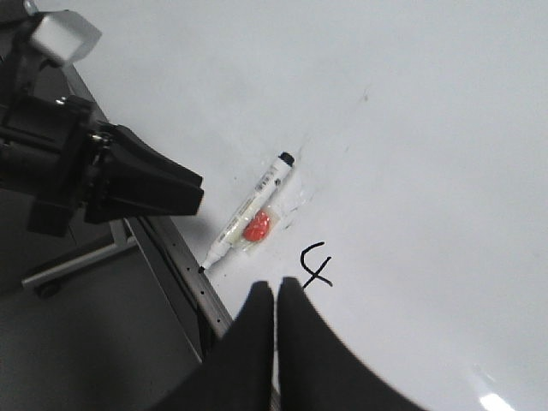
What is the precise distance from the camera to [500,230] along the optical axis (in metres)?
0.274

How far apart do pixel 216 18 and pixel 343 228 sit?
29.6 cm

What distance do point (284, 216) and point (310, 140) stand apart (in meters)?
0.071

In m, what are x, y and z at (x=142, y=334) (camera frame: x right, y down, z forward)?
(-0.405, 0.414, 1.269)

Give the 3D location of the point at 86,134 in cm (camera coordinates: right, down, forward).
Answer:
(-11.9, -3.9, 26.4)

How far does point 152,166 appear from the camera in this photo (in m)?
0.287

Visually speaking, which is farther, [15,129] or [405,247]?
[405,247]

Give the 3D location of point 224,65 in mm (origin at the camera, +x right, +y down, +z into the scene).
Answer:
(-57, -141, 454)

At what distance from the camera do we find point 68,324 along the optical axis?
1294mm

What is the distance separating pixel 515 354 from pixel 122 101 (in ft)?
1.613

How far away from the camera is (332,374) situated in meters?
0.069

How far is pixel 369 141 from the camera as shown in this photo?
34.1 centimetres

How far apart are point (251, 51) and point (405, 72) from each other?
6.73 inches

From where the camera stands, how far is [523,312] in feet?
0.842

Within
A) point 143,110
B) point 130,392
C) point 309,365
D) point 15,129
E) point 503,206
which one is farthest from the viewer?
point 130,392

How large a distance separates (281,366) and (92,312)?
1390 mm

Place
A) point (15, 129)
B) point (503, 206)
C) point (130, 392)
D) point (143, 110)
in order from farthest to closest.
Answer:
point (130, 392), point (143, 110), point (503, 206), point (15, 129)

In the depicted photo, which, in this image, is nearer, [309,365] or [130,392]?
[309,365]

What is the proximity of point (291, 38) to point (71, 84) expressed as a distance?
364mm

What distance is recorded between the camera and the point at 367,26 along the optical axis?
36.8cm

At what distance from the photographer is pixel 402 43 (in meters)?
0.346

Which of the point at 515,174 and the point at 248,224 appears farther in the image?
the point at 248,224

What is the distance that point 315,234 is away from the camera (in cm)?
34.6
